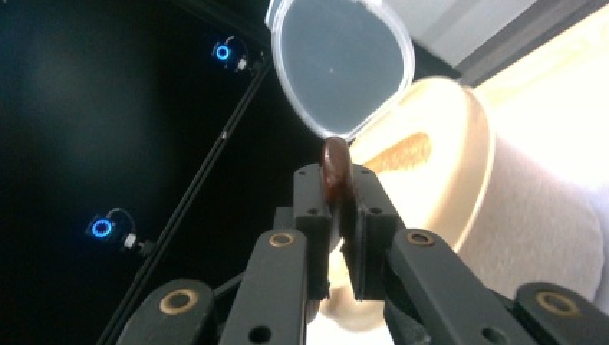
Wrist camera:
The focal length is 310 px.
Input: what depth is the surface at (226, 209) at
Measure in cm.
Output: 123.3
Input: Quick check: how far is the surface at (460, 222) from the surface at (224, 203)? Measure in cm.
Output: 115.4
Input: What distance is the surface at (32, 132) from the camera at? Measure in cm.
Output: 106.1
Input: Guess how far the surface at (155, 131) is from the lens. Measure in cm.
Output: 121.5
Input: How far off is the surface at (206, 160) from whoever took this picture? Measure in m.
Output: 1.253
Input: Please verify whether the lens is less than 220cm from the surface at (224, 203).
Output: yes
